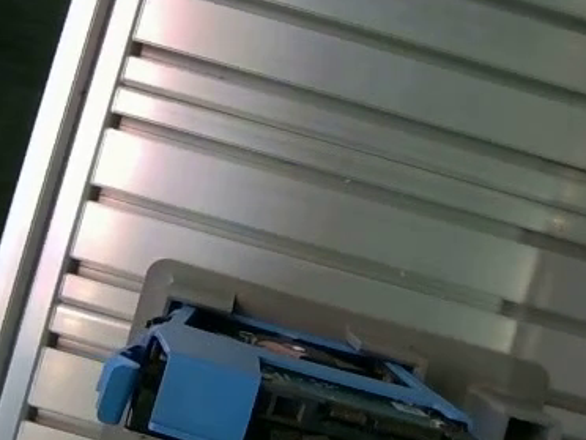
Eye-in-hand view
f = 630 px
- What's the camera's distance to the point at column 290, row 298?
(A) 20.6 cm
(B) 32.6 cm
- B
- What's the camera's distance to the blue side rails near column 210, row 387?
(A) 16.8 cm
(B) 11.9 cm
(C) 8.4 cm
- A
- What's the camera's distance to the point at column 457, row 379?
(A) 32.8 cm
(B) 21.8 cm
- A
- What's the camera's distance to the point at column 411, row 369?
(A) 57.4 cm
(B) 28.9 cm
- B
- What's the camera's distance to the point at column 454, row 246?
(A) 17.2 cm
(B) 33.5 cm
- B
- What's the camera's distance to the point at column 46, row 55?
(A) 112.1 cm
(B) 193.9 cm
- A
